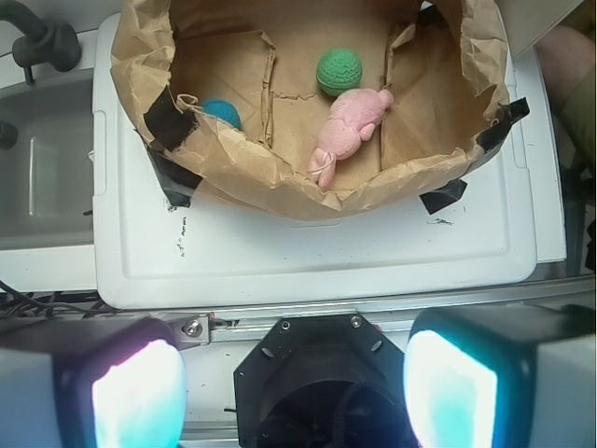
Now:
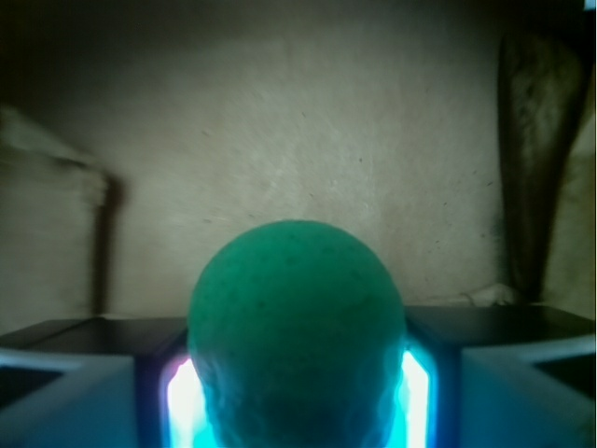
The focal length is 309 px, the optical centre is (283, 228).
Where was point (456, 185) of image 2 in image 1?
[370, 65]
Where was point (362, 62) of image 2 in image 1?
[346, 30]
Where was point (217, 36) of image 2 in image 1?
[306, 20]
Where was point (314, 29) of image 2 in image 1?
[333, 20]
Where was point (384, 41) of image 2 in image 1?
[353, 25]
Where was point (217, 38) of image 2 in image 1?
[306, 21]
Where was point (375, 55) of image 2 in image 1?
[350, 29]
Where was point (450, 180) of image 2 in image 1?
[368, 64]
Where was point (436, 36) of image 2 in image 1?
[368, 24]
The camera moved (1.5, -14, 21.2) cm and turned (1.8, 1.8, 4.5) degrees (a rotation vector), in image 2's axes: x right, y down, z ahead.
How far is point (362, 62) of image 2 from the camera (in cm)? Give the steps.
Match in image 1: (346, 30)
Lens distortion: too large to triangulate
Estimated depth ≈ 8.1 cm
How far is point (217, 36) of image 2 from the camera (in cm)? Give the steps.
Match in image 1: (306, 20)
Lens distortion: too large to triangulate
Estimated depth ≈ 7.9 cm
